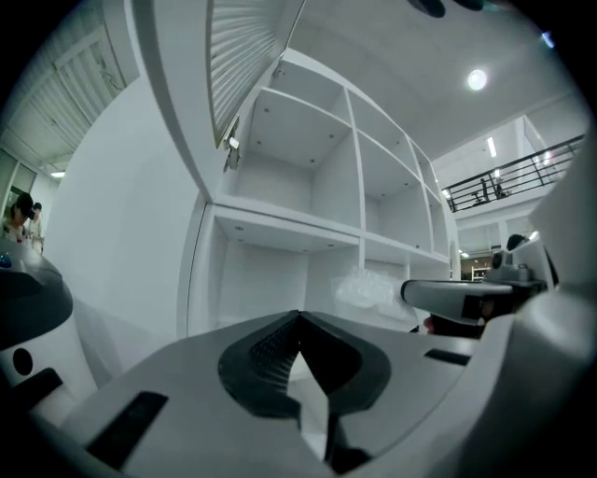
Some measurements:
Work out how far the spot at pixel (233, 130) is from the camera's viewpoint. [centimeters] 17.7 cm.
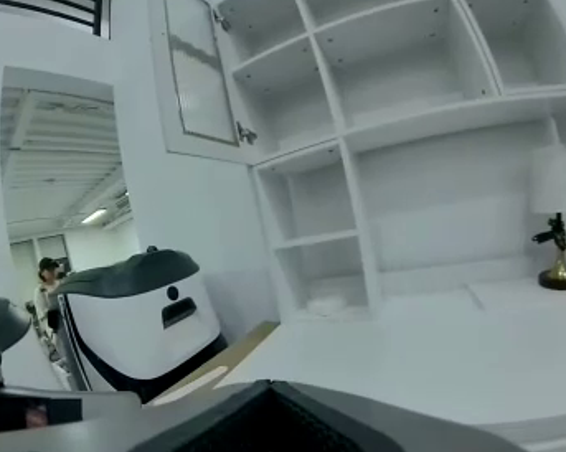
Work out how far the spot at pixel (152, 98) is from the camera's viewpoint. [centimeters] 139.3 cm.
